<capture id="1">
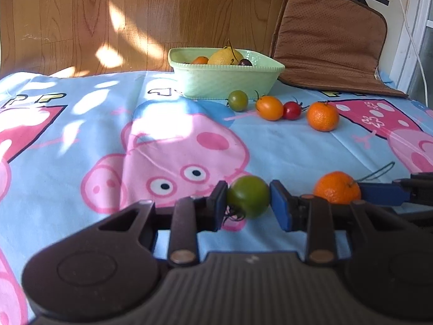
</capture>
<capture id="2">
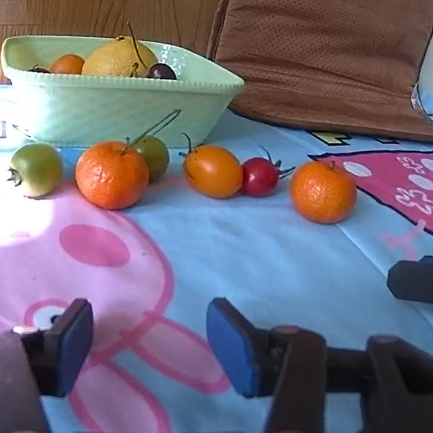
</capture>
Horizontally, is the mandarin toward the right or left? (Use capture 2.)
Left
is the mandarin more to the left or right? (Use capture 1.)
Right
